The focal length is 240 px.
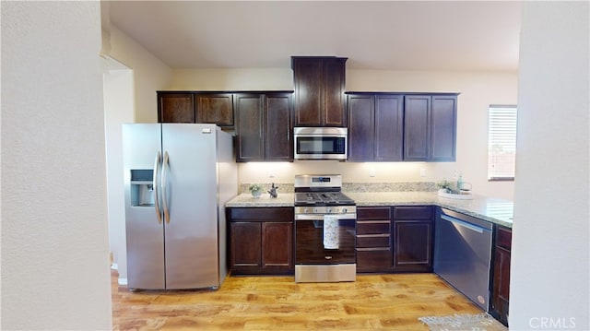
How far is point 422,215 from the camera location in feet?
9.75

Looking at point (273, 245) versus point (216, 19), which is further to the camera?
point (273, 245)

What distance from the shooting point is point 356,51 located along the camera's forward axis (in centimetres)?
296

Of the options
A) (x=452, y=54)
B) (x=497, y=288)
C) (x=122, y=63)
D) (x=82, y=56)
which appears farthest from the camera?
(x=452, y=54)

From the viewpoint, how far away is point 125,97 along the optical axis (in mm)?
2721

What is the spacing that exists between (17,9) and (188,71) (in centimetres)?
344

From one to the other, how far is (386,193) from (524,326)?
9.67 feet

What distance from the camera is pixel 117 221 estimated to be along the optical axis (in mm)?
2900

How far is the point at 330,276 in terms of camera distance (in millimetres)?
2809

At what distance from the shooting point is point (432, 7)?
6.89 ft

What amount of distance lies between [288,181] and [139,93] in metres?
2.14

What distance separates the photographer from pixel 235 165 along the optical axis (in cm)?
339

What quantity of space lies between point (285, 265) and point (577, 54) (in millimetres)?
2882

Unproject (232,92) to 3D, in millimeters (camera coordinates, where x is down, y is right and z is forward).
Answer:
(-961, -821, 3221)

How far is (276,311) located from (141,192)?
186 cm

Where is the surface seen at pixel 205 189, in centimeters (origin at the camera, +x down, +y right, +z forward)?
(25, -95, 258)

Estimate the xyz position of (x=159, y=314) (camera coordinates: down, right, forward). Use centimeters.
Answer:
(139, -125, 227)

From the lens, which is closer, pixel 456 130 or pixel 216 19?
pixel 216 19

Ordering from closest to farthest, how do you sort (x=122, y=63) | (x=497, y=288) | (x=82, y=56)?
(x=82, y=56) → (x=497, y=288) → (x=122, y=63)

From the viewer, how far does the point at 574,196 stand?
542 millimetres

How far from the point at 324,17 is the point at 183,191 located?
2195 mm

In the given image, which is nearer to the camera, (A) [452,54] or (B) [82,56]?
(B) [82,56]

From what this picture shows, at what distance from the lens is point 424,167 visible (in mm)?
3609
